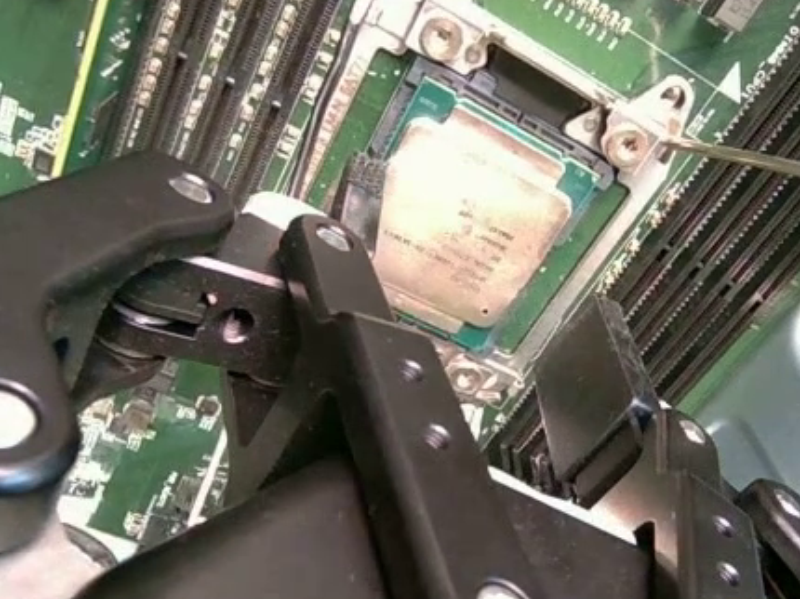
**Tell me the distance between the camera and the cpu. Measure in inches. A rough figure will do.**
About 7 inches from the camera.

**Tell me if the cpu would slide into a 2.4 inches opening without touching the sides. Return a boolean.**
True

